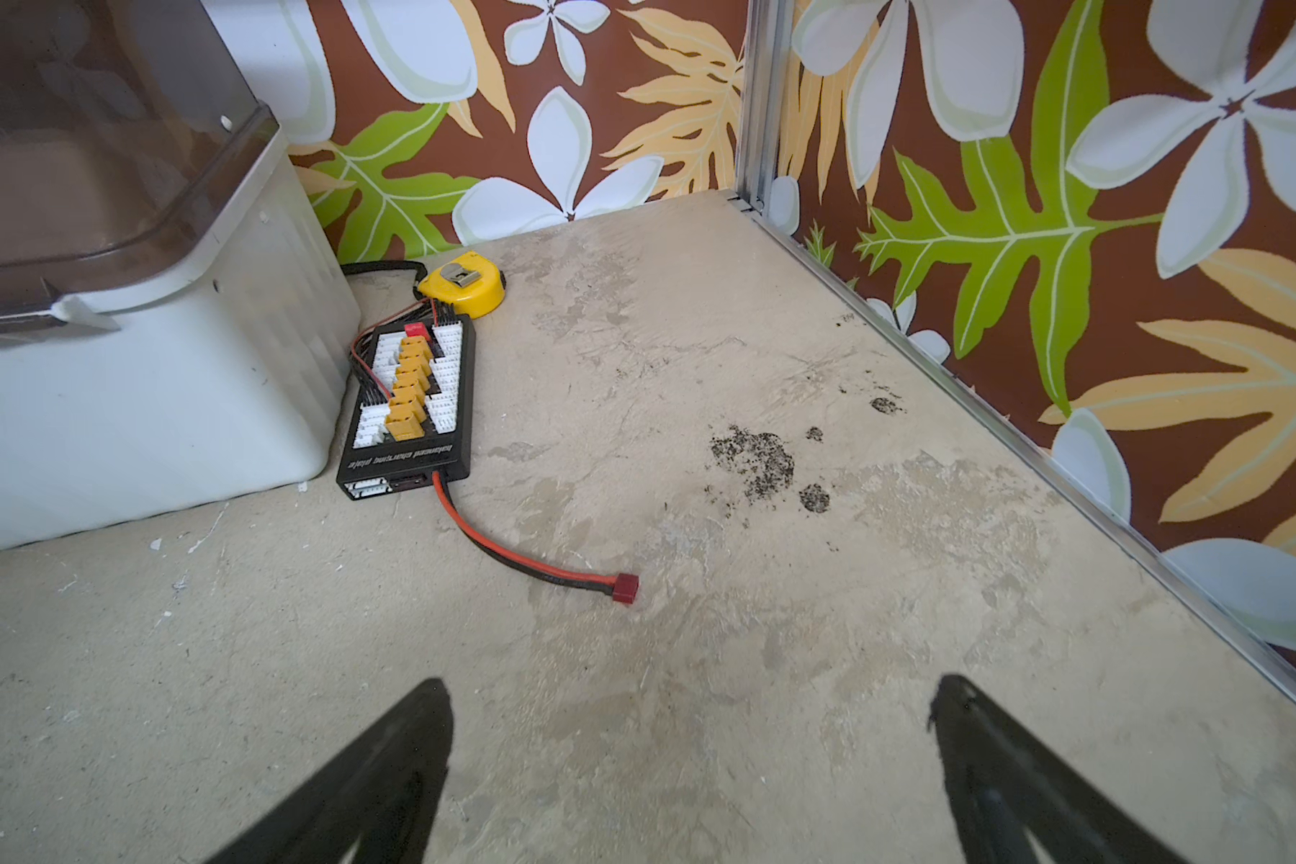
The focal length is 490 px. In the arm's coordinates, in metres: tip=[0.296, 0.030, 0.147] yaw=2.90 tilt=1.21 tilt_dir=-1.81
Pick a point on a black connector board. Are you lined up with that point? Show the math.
Black connector board: pixel (391, 466)
Going straight down, the gripper lands at: (688, 809)
Gap right in the image ~ -0.172 m
Gap up in the image ~ 0.149 m
Image right, in the arm's axes = (cos(yaw), sin(yaw)) = (cos(2.90), sin(2.90)) = (-0.971, 0.239)
Image up, in the arm's axes = (-sin(yaw), cos(yaw)) = (-0.239, -0.971)
Move = gap right * image right + gap up * image up = -0.172 * (-0.971, 0.239) + 0.149 * (-0.239, -0.971) = (0.131, -0.186) m
New position = tip + move = (0.296, 0.030) + (0.131, -0.186) = (0.427, -0.156) m
Distance to move = sqrt(0.131**2 + (-0.186)**2) = 0.228 m
Lined up (within 0.02 m)? 0.228 >= 0.02, so no
